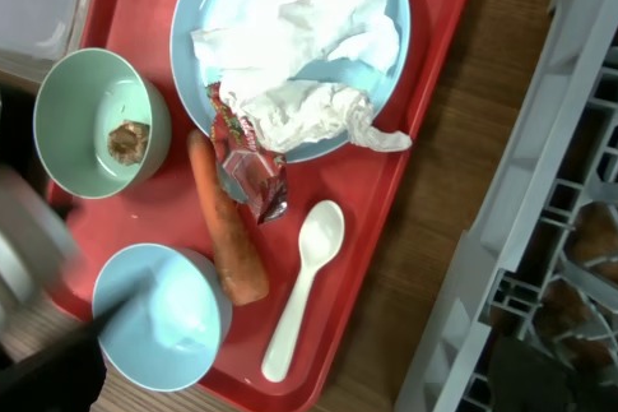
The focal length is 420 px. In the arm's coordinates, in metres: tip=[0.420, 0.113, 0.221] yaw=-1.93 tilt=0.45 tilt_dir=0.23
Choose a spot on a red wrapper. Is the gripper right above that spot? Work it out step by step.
Red wrapper: pixel (252, 165)
Going straight down, the gripper lands at: (370, 235)
Error right in the picture ≈ -0.085 m
Error up in the picture ≈ 0.050 m
Picture right, in the arm's axes = (cos(yaw), sin(yaw)) = (cos(-1.93), sin(-1.93)) = (-0.352, -0.936)
Picture up, in the arm's axes = (-sin(yaw), cos(yaw)) = (0.936, -0.352)
Move = error right * picture right + error up * picture up = -0.085 * (-0.352, -0.936) + 0.050 * (0.936, -0.352) = (0.077, 0.062) m
Target = tip + move = (0.420, 0.113) + (0.077, 0.062) = (0.497, 0.175) m
Distance to move = sqrt(0.077^2 + 0.062^2) = 0.099 m
Lined up (within 0.02 m)? 0.099 >= 0.02, so no
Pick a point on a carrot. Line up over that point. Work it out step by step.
Carrot: pixel (241, 272)
Going straight down, the gripper lands at: (370, 235)
Error right in the picture ≈ -0.094 m
Error up in the picture ≈ -0.029 m
Picture right, in the arm's axes = (cos(yaw), sin(yaw)) = (cos(-1.93), sin(-1.93)) = (-0.352, -0.936)
Picture up, in the arm's axes = (-sin(yaw), cos(yaw)) = (0.936, -0.352)
Move = error right * picture right + error up * picture up = -0.094 * (-0.352, -0.936) + (-0.029) * (0.936, -0.352) = (0.006, 0.098) m
Target = tip + move = (0.420, 0.113) + (0.006, 0.098) = (0.426, 0.211) m
Distance to move = sqrt(0.006^2 + 0.098^2) = 0.098 m
Lined up to begin with (within 0.02 m)? 0.098 >= 0.02, so no
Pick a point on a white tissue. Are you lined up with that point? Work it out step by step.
White tissue: pixel (301, 114)
Going straight down, the gripper lands at: (370, 235)
Error right in the picture ≈ -0.047 m
Error up in the picture ≈ 0.086 m
Picture right, in the arm's axes = (cos(yaw), sin(yaw)) = (cos(-1.93), sin(-1.93)) = (-0.352, -0.936)
Picture up, in the arm's axes = (-sin(yaw), cos(yaw)) = (0.936, -0.352)
Move = error right * picture right + error up * picture up = -0.047 * (-0.352, -0.936) + 0.086 * (0.936, -0.352) = (0.097, 0.014) m
Target = tip + move = (0.420, 0.113) + (0.097, 0.014) = (0.517, 0.127) m
Distance to move = sqrt(0.097^2 + 0.014^2) = 0.098 m
Lined up (within 0.02 m)? 0.098 >= 0.02, so no
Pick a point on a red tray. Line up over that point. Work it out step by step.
Red tray: pixel (150, 214)
Going straight down, the gripper lands at: (370, 235)
Error right in the picture ≈ -0.197 m
Error up in the picture ≈ 0.008 m
Picture right, in the arm's axes = (cos(yaw), sin(yaw)) = (cos(-1.93), sin(-1.93)) = (-0.352, -0.936)
Picture up, in the arm's axes = (-sin(yaw), cos(yaw)) = (0.936, -0.352)
Move = error right * picture right + error up * picture up = -0.197 * (-0.352, -0.936) + 0.008 * (0.936, -0.352) = (0.077, 0.182) m
Target = tip + move = (0.420, 0.113) + (0.077, 0.182) = (0.497, 0.295) m
Distance to move = sqrt(0.077^2 + 0.182^2) = 0.198 m
Lined up to begin with (within 0.02 m)? 0.198 >= 0.02, so no
